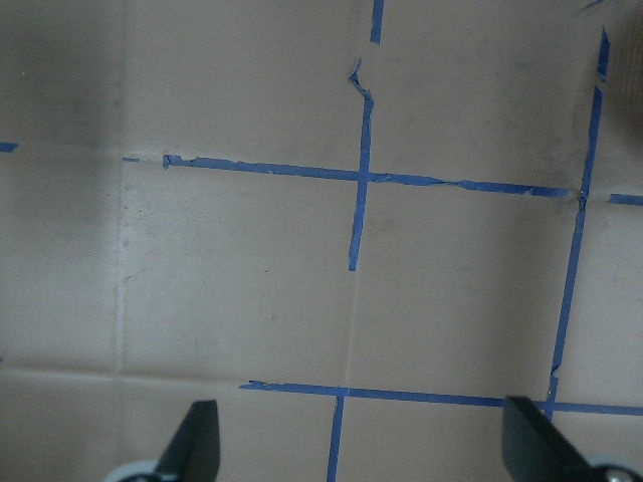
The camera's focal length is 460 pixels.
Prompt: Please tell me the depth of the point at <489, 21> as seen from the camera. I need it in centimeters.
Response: Estimated at 46.8 centimeters.

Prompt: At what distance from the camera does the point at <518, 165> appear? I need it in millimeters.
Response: It's 488 millimeters away.

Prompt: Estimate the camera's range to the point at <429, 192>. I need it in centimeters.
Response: About 49.0 centimeters.

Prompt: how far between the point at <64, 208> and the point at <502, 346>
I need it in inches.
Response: Just about 19.4 inches.

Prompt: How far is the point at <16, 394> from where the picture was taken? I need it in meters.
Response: Roughly 0.511 meters.

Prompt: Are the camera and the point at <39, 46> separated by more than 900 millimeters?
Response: no

